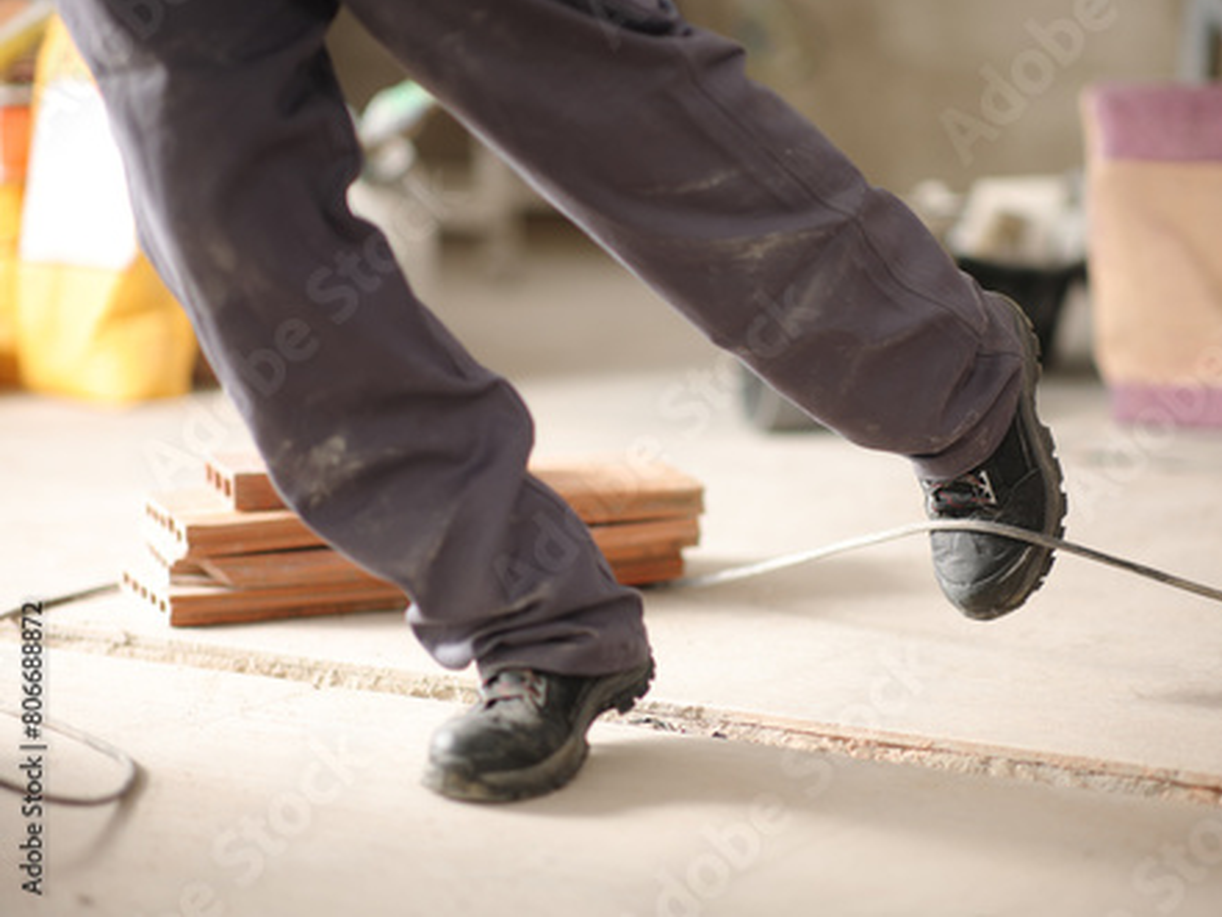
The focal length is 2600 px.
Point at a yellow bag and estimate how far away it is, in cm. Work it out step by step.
Location: (90, 256)
Opposite edges: (51, 26), (114, 400)
Size in pixels = √((114 - 51)² + (400 - 26)²) = 379 px
Actual size ≈ 53.9 cm
Distance = focal length × actual size / size in pixels = 2600 × 53.9 / 379 = 369.8 cm
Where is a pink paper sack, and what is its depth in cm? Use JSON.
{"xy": [1206, 256], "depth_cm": 347.5}
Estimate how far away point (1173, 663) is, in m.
2.334
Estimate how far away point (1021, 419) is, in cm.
220.4
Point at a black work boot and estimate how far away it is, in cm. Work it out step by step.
Location: (1001, 502)
Opposite edges: (976, 619), (1029, 322)
Size in pixels = √((1029 - 976)² + (619 - 322)²) = 302 px
Actual size ≈ 26.0 cm
Distance = focal length × actual size / size in pixels = 2600 × 26.0 / 302 = 223.8 cm
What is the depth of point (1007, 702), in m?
2.226
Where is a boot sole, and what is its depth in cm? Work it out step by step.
Location: (1048, 472)
Opposite edges: (1018, 608), (1023, 311)
Size in pixels = √((1023 - 1018)² + (608 - 311)²) = 297 px
Actual size ≈ 25.7 cm
Distance = focal length × actual size / size in pixels = 2600 × 25.7 / 297 = 225.0 cm
